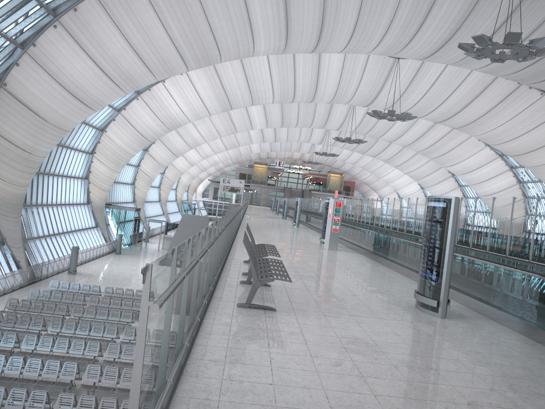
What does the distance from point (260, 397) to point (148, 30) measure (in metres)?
26.6

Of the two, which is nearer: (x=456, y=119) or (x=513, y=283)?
(x=513, y=283)

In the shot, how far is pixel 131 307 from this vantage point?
2582 cm

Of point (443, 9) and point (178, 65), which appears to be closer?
point (443, 9)

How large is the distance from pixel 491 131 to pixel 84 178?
37.5 meters

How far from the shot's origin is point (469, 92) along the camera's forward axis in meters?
45.5

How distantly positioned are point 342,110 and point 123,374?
52.0m

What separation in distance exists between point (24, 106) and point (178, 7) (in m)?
9.82

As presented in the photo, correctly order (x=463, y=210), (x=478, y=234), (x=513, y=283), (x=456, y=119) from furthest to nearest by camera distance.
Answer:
(x=456, y=119) > (x=463, y=210) > (x=478, y=234) > (x=513, y=283)

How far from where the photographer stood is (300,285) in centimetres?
973

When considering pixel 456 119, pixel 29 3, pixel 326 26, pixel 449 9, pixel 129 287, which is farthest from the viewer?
pixel 456 119

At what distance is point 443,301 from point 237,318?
344cm

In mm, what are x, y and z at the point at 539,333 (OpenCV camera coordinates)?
(3627, 1748, 7191)

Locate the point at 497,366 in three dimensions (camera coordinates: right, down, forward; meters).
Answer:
(2.42, 1.74, 5.70)

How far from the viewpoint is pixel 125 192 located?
6252 centimetres

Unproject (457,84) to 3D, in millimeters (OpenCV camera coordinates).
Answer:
(15749, -10216, 44855)

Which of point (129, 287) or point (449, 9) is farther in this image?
point (129, 287)

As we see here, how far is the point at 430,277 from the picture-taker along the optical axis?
8386 millimetres

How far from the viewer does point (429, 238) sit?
8553mm

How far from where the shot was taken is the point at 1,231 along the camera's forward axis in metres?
30.6

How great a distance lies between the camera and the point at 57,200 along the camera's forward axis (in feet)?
135

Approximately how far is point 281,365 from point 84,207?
4593cm

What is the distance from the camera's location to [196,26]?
28169 mm
